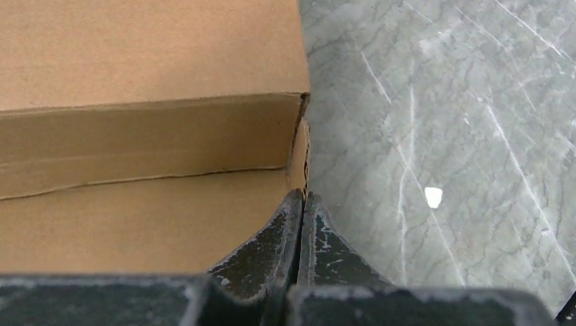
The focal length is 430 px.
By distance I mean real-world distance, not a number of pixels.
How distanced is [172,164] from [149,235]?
3.0 centimetres

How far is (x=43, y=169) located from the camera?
6.35 inches

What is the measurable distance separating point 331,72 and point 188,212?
0.309 ft

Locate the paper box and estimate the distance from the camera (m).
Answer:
[93, 18], 0.141 m

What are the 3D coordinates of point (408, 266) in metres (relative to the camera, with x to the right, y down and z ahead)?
(0.051, 0.044, 0.180)

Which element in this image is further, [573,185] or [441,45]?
[441,45]

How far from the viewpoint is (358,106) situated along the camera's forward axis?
20.4 cm

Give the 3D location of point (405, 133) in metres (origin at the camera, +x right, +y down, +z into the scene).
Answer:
(0.056, -0.014, 0.201)

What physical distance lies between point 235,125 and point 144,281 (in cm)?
11.6

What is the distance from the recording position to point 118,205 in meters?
0.178

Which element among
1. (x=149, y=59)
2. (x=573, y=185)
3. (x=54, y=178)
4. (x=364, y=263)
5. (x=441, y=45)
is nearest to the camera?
(x=364, y=263)

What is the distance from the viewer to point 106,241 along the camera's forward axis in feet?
0.570

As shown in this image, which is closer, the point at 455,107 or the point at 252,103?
the point at 252,103

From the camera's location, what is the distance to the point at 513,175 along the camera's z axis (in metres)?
0.197

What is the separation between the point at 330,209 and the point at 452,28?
0.400 feet

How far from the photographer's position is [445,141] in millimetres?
201

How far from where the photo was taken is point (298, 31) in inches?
5.68

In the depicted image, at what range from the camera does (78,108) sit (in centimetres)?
13.1
